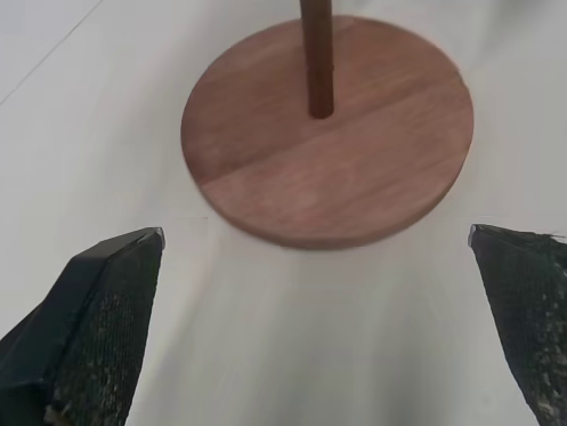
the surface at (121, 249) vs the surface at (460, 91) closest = the surface at (121, 249)
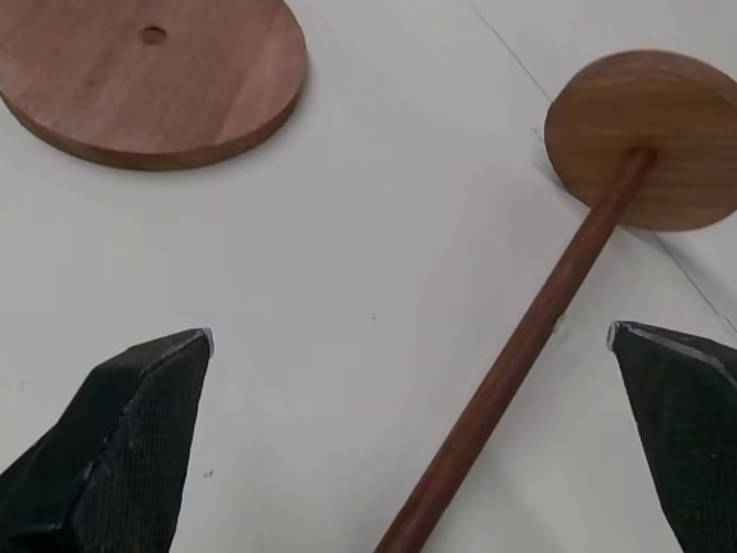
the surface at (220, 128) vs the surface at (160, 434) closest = the surface at (160, 434)
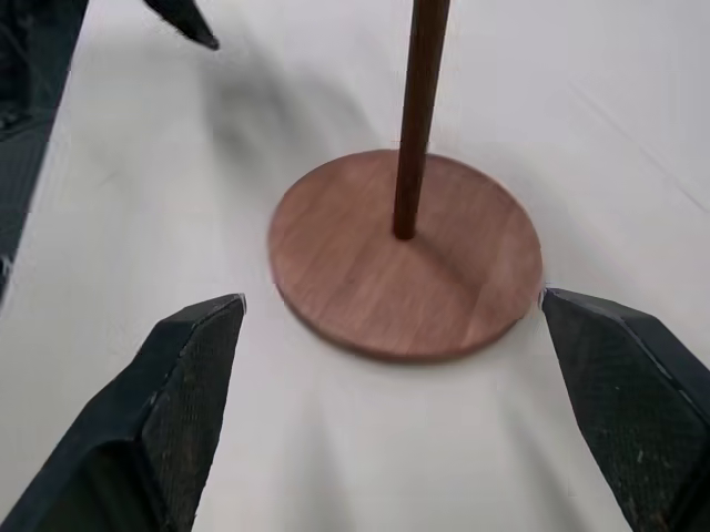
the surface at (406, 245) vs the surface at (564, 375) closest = the surface at (564, 375)
